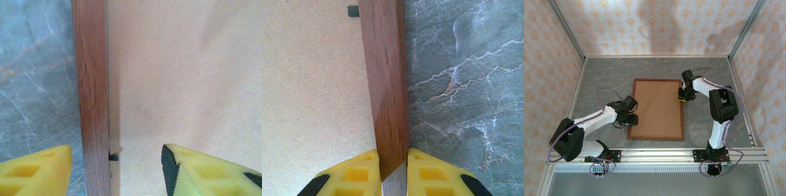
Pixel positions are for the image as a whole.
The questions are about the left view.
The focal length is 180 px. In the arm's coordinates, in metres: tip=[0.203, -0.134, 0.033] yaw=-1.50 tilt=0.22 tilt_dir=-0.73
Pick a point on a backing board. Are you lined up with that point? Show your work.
Backing board: at (184, 60)
Going straight down, the gripper lands at: (111, 131)
Gap right in the image ≈ 0.046 m
Gap up in the image ≈ 0.044 m
Image right, in the arm's axes = (cos(yaw), sin(yaw)) = (cos(-1.50), sin(-1.50)) = (0.071, -0.997)
Image up, in the arm's axes = (-sin(yaw), cos(yaw)) = (0.997, 0.071)
Move = gap right · image right + gap up · image up = 0.046 · (0.071, -0.997) + 0.044 · (0.997, 0.071) = (0.047, -0.043) m
Goal = tip + move = (0.203, -0.134) + (0.047, -0.043) = (0.250, -0.177) m
Length of the move = √(0.047² + (-0.043)²) = 0.064 m
Lined up (within 0.02 m)? 0.064 ≥ 0.02, so no
